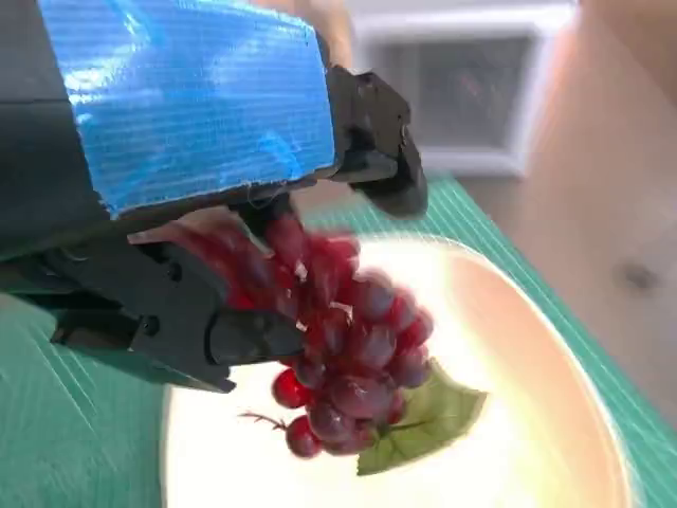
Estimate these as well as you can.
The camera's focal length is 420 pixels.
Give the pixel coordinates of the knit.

not visible

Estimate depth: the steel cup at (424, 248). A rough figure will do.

steel cup not found

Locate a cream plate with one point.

(540, 370)

